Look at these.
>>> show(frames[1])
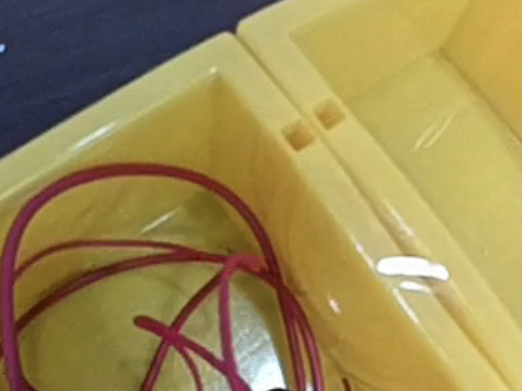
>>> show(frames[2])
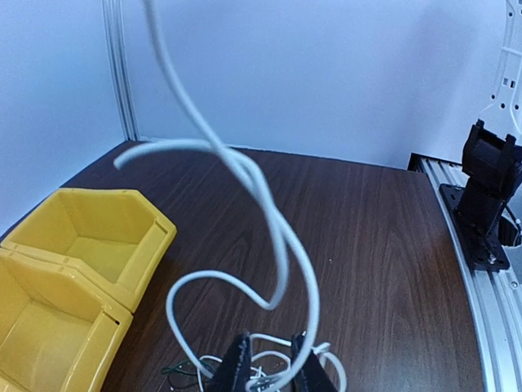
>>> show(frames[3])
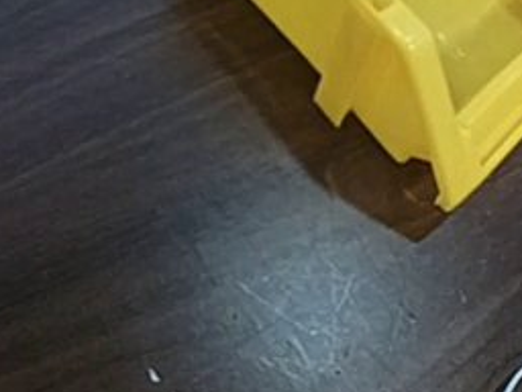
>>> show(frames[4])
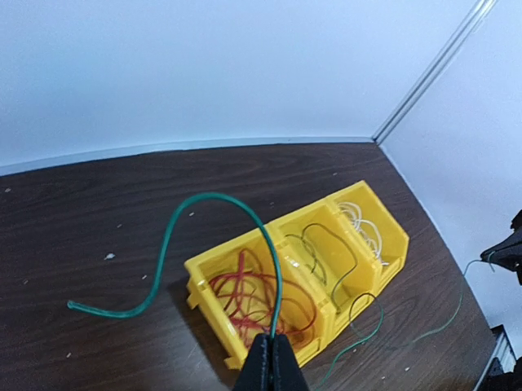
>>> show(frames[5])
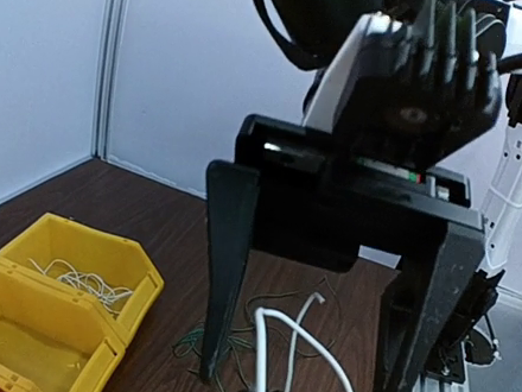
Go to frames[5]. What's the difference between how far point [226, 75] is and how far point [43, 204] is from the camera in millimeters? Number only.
104
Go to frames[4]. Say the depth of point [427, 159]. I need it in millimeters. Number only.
701
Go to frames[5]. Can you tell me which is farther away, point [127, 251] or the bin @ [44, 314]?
point [127, 251]
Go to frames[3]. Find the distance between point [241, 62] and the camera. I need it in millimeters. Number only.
259
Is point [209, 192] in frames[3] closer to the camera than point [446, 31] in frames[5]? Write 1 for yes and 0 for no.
0
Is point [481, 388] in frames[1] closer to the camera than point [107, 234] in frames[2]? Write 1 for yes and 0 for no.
1
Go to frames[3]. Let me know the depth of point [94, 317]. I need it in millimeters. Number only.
223
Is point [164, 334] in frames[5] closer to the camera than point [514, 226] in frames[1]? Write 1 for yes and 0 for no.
0
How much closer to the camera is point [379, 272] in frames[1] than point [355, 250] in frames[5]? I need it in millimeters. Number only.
48
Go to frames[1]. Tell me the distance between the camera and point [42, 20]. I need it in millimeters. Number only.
241
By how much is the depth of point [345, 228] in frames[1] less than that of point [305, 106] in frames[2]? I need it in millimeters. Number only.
389
